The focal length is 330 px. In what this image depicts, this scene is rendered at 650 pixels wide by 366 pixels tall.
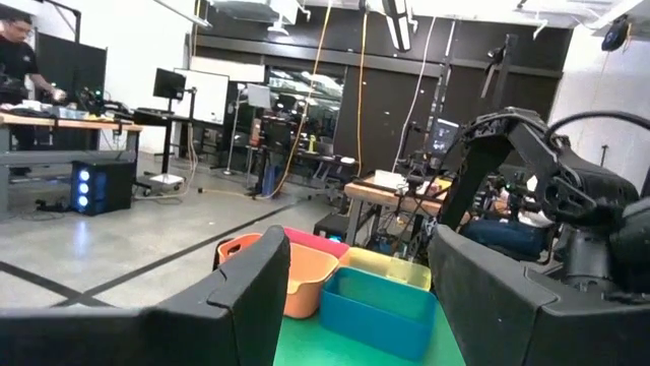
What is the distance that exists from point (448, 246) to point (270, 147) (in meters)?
5.131

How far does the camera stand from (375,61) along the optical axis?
4658 millimetres

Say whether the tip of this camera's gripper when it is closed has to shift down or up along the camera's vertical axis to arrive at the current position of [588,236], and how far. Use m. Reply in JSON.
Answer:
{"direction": "down", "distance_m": 0.030}

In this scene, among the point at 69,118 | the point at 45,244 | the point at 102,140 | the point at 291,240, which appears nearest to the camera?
the point at 291,240

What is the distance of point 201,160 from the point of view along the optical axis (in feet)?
20.014

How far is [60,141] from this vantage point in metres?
3.254

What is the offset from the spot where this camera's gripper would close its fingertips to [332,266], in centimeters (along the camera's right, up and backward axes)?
(-0.1, -14.5, -56.2)

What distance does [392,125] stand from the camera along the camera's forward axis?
463.7 centimetres

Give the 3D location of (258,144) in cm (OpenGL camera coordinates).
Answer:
(-109.4, 64.8, -516.1)

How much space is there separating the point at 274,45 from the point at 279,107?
0.984 m

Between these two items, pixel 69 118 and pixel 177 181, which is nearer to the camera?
pixel 69 118

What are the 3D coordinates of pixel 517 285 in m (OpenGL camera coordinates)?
(0.038, -0.020, -0.065)

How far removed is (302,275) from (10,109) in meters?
3.539

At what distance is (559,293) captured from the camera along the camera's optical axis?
62 millimetres

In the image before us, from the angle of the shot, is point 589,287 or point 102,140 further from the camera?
point 102,140

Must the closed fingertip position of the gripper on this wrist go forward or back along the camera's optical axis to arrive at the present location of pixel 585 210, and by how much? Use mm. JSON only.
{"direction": "forward", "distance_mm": 202}

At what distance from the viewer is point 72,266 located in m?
2.276

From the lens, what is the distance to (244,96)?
207.69 inches

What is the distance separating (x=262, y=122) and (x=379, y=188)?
312.5 cm

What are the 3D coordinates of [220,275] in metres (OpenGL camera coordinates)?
(-0.023, -0.019, -0.070)

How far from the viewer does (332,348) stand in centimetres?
52.1

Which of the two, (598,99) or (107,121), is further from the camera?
(598,99)

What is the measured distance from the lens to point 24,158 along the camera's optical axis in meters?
2.883

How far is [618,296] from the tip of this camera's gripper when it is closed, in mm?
293

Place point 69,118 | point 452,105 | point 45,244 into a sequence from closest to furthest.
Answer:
point 45,244 < point 69,118 < point 452,105

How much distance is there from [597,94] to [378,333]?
5.065 metres

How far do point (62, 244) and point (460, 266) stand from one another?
332.9cm
